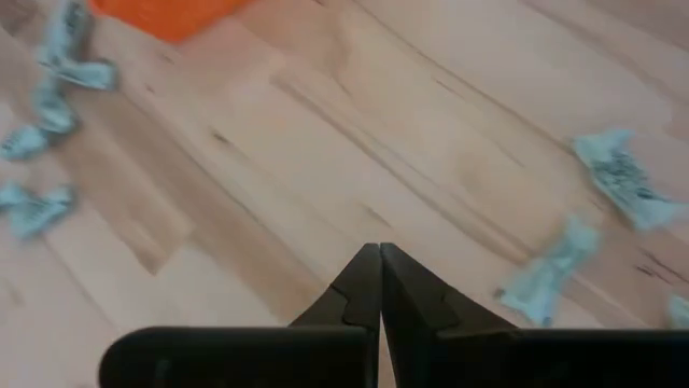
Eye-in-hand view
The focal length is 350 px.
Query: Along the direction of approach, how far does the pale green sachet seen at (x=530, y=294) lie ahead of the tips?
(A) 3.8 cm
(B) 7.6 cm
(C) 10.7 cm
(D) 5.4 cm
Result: D
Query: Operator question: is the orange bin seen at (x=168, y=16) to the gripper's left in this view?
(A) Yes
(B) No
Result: A
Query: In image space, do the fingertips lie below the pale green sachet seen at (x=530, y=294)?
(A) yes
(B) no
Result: B
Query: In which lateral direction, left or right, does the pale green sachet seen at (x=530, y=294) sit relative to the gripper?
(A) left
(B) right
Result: B
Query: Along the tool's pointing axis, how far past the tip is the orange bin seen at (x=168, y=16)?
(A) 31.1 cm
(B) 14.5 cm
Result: B
